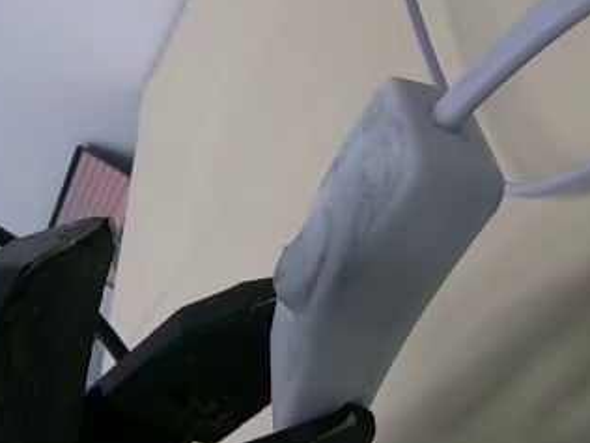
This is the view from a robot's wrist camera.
Query: closer to camera: the spot at (462, 152) or the spot at (152, 393)? Tell me briefly.
Result: The spot at (462, 152).
Query: Estimate depth: the spot at (510, 60). Tell me briefly.
Result: Looks like 0.088 m.
Query: What's the straight distance from the spot at (338, 189) over to the spot at (422, 169)? Tell me briefly.
Result: Best guess: 0.015 m.
Query: I want to know how far the spot at (363, 281) is from the camera. Tell me briefly.
Result: About 0.103 m from the camera.
Query: Give me the depth of the spot at (422, 169). Tell me briefly.
Result: Roughly 0.092 m from the viewpoint.
Query: What's the distance from my viewpoint to the spot at (338, 189)? Tell me briefly.
Result: Approximately 0.103 m.
Query: Camera distance of the spot at (391, 103)? Tell me briefly.
Result: 0.096 m or so.
Query: For the log: distance between the spot at (363, 281) and the spot at (462, 152)? Tell me briefly.
Result: Somewhere around 0.023 m.
